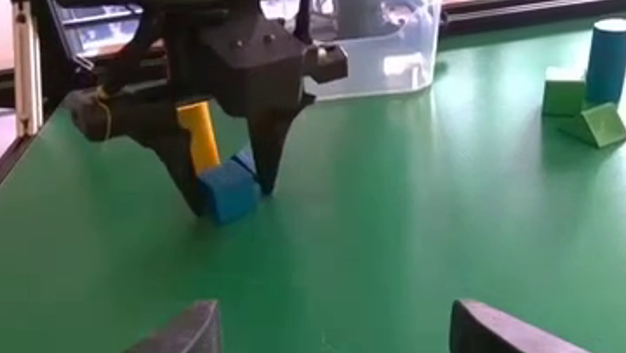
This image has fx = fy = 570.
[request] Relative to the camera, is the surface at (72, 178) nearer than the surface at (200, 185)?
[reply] no
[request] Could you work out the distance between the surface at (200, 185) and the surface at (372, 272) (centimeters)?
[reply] 13.7 centimeters
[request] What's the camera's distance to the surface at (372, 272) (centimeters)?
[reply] 33.8 centimeters
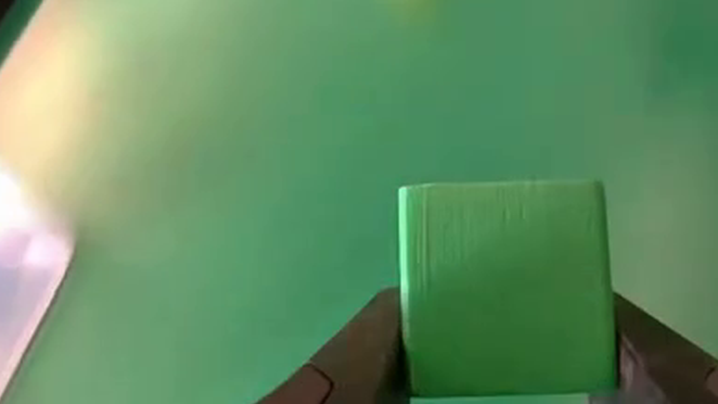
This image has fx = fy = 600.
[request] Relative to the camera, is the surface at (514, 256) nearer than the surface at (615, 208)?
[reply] yes
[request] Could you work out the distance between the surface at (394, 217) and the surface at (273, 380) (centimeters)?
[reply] 7.5 centimeters
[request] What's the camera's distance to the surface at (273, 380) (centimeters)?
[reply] 22.4 centimeters
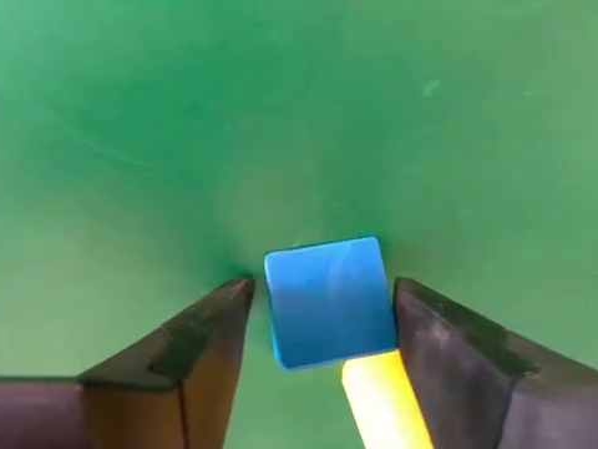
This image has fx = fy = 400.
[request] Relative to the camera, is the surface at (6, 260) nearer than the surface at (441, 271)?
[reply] yes
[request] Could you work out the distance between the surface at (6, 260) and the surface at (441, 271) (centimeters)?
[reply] 9.8 centimeters
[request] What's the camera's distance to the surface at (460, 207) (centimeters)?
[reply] 9.2 centimeters
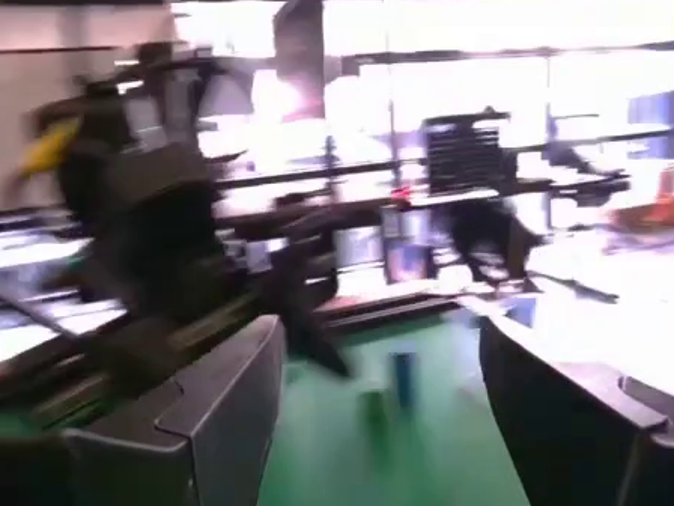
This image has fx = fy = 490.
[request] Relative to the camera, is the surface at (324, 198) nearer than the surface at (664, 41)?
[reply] yes
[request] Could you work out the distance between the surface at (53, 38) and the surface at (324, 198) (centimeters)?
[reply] 248.7 centimeters
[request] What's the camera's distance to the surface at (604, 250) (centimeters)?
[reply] 420.1 centimeters
